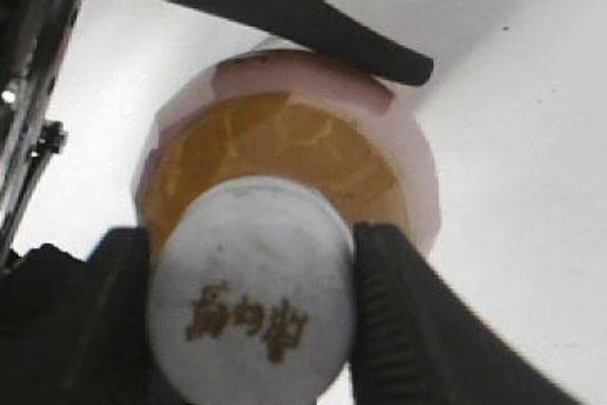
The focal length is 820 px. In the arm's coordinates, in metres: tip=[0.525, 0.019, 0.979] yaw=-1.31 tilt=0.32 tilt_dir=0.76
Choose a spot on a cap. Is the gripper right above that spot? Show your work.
Cap: pixel (249, 315)
Going straight down, the gripper lands at: (254, 286)
Gap right in the picture ≈ 0.001 m
Gap up in the picture ≈ 0.002 m
Picture right, in the arm's axes = (cos(yaw), sin(yaw)) = (cos(-1.31), sin(-1.31)) = (0.258, -0.966)
Picture up, in the arm's axes = (-sin(yaw), cos(yaw)) = (0.966, 0.258)
Move = gap right × picture right + gap up × picture up = 0.001 × (0.258, -0.966) + 0.002 × (0.966, 0.258) = (0.002, 0.000) m
New position = tip + move = (0.525, 0.019) + (0.002, 0.000) = (0.527, 0.019) m
Distance to move = √(0.002² + 0.000²) = 0.002 m
Lined up (within 0.02 m)? 0.002 < 0.02, so yes
